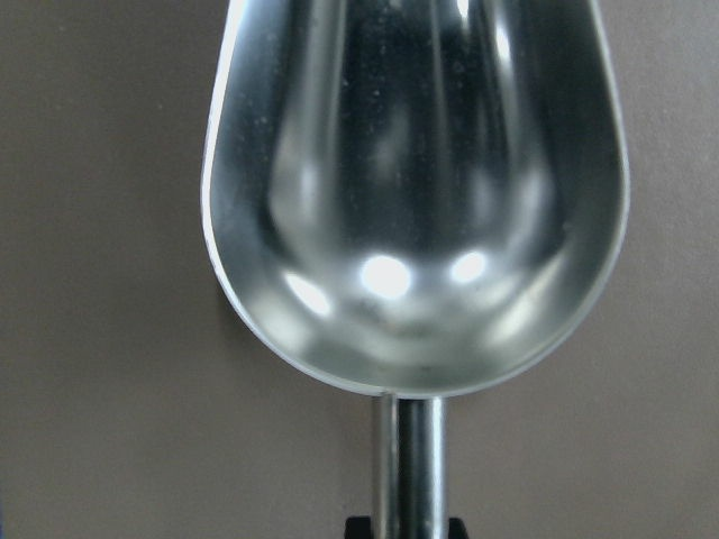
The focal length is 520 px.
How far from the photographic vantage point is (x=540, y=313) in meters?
0.14

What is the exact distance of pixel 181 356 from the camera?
17.1 centimetres

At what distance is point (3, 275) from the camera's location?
0.534 feet

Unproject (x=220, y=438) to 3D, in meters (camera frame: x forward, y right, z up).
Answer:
(0.177, -0.048, -0.058)

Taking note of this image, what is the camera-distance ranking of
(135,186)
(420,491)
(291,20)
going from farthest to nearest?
(135,186) > (291,20) > (420,491)

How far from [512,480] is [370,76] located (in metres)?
0.15

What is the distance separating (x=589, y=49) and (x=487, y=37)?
1.27 inches

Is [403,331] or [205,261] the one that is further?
[205,261]

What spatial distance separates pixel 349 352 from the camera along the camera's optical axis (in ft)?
0.42

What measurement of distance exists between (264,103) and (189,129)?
35mm

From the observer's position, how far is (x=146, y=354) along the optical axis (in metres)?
0.17

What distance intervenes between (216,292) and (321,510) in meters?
0.09

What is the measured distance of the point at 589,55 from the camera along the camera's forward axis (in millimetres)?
145

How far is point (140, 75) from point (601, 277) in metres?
0.14

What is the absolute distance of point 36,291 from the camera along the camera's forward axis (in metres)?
0.16

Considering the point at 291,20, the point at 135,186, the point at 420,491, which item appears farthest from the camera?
the point at 135,186

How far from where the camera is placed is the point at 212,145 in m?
0.13

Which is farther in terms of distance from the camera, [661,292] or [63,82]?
[661,292]

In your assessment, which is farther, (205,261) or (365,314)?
(205,261)

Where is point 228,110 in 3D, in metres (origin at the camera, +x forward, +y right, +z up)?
(0.134, -0.034, 0.041)

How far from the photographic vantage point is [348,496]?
18.4 centimetres

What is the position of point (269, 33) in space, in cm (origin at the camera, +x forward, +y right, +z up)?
(13.5, -2.4, 6.1)

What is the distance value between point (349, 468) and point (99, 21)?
16.2cm
